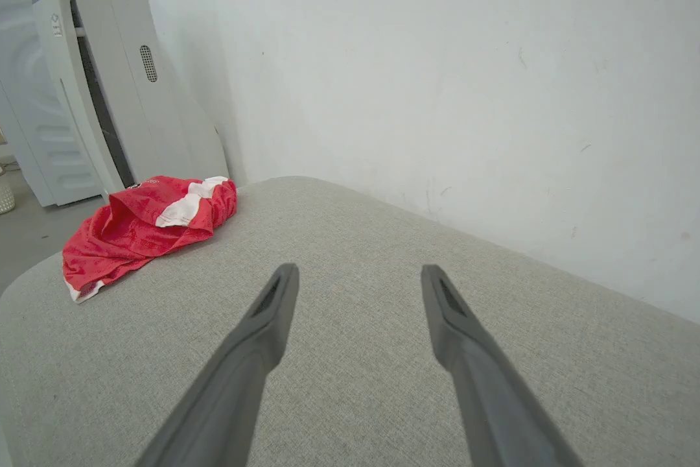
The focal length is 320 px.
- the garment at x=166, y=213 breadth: 91 mm.
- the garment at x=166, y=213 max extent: 245 mm.
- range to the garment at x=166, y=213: 402 mm.
